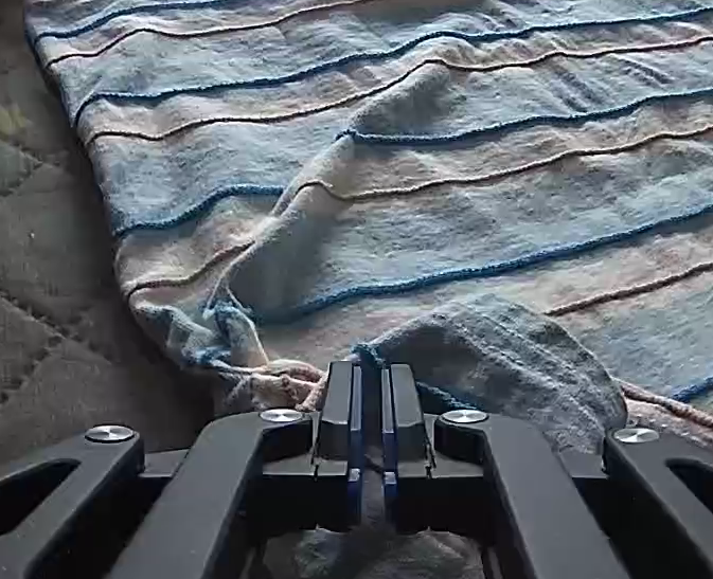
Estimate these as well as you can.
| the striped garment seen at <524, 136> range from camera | 0.28 m. |
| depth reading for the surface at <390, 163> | 0.26 m. |
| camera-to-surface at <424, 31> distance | 0.33 m. |
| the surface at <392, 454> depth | 0.12 m. |
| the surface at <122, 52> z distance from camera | 0.29 m. |
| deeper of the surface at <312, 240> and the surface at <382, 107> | The surface at <382, 107>. |
